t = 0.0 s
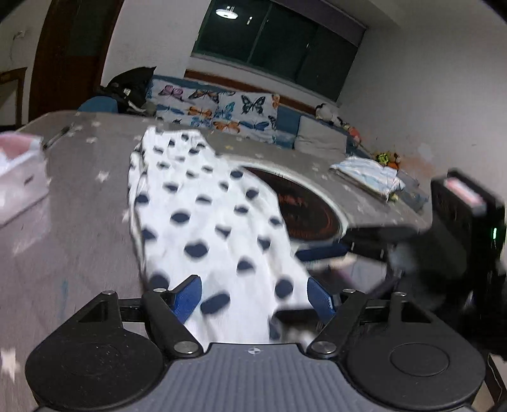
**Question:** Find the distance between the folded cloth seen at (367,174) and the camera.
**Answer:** About 2.1 feet.

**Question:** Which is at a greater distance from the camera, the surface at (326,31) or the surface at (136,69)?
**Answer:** The surface at (326,31).

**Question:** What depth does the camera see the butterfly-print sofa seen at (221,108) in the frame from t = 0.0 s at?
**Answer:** About 5.7 feet.

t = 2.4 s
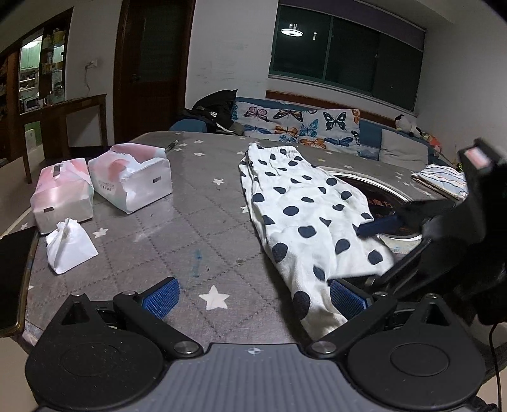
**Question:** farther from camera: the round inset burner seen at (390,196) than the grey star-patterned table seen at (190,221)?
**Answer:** Yes.

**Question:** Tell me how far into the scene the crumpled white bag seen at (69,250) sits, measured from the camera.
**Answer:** About 0.6 feet.

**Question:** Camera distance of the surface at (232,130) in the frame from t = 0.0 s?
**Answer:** About 5.9 feet.

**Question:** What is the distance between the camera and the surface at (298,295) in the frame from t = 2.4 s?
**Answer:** About 0.6 feet.

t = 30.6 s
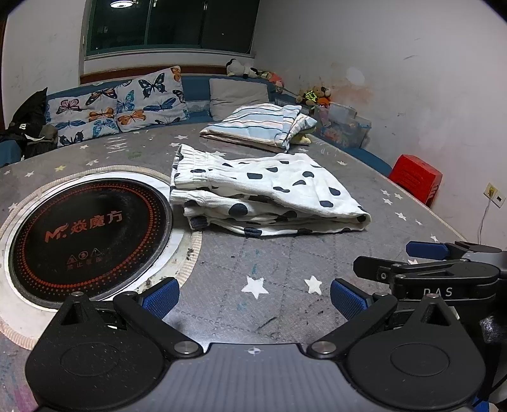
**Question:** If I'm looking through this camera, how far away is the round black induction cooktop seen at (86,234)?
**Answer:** About 0.7 feet.

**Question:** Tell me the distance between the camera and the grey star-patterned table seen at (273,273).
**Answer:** About 0.7 feet.

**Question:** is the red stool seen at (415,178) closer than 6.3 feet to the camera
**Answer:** Yes.

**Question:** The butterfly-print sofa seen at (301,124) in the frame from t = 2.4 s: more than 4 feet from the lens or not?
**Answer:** Yes.

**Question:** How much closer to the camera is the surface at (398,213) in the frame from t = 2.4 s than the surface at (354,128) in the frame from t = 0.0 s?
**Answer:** 7.0 feet.

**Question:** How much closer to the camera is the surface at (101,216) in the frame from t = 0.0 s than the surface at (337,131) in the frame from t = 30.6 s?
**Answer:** 4.6 feet.

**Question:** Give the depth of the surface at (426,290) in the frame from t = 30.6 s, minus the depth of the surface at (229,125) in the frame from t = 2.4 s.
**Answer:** -4.9 feet.

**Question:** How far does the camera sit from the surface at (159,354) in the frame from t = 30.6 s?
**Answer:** About 0.2 feet.

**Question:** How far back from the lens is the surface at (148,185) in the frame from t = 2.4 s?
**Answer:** About 0.9 feet.

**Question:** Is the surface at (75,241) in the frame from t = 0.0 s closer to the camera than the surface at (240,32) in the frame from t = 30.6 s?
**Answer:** Yes.

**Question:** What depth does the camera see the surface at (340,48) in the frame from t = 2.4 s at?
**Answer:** About 7.0 feet.

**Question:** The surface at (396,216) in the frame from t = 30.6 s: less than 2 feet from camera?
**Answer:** Yes.

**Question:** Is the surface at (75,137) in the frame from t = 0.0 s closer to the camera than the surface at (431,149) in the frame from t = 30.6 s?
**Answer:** Yes.

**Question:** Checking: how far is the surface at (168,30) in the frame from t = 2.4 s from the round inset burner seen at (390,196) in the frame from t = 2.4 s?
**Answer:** About 8.3 feet.

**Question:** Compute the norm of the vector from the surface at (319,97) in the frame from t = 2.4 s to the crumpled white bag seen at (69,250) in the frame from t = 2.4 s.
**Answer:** About 8.9 feet.

